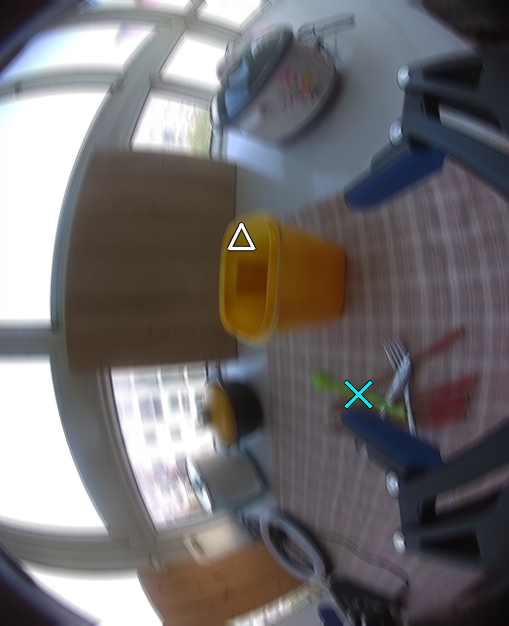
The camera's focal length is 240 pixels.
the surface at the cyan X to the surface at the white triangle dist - 10 inches
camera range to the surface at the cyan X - 12 inches
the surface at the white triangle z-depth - 12 inches
